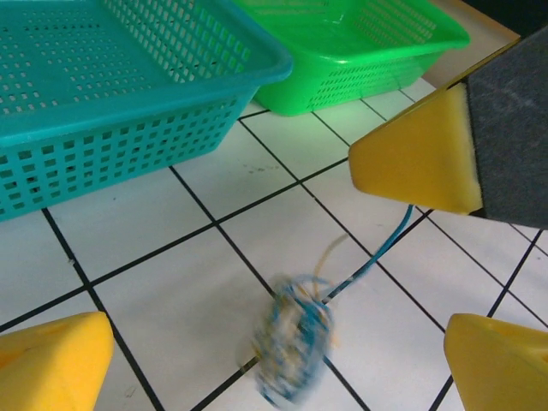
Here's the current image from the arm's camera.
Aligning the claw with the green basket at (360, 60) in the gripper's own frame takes 3.2 inches right and 2.2 inches up.
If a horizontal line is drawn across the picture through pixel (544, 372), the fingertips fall above it.
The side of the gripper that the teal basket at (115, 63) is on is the left.
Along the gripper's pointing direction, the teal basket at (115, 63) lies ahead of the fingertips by 12.3 inches.
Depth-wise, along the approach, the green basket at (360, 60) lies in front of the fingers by 11.1 inches.
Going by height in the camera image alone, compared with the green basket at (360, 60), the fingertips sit lower.
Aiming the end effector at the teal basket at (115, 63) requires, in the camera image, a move up.
